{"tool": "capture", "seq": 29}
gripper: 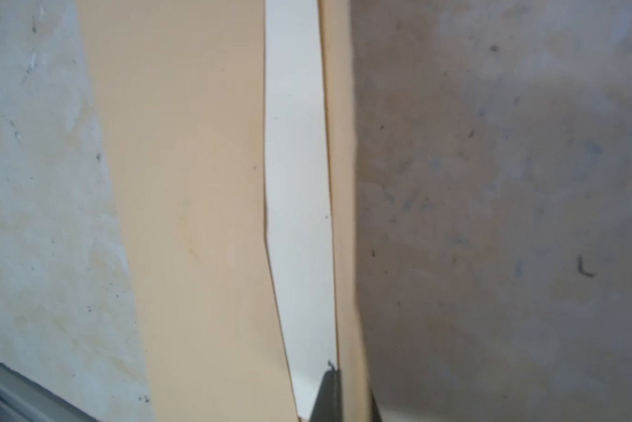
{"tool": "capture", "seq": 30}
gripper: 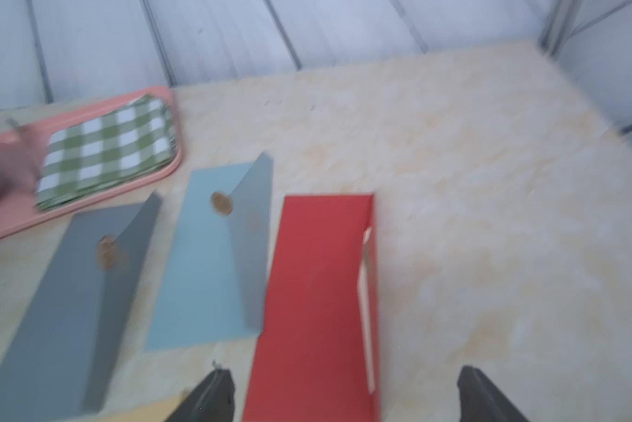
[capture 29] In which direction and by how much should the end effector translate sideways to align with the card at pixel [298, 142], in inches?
0.6 inches to the left
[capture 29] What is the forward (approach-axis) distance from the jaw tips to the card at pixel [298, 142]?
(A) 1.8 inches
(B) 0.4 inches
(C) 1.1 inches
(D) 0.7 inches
(C)
